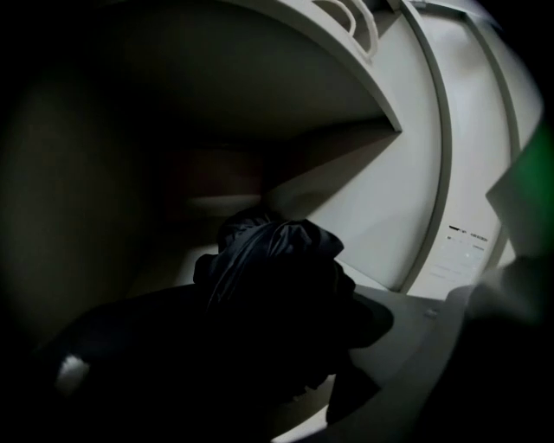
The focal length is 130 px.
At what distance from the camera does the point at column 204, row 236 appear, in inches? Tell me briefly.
Roughly 9.9 inches from the viewpoint.

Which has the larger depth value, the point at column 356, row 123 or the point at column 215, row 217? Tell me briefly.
The point at column 215, row 217, I'd say.

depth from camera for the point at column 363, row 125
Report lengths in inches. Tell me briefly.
4.9 inches, roughly.

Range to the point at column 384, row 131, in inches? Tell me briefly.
Approximately 4.2 inches.

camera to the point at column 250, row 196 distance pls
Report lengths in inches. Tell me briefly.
Estimated at 15.7 inches.

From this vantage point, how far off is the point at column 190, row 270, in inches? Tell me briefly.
Approximately 6.2 inches.

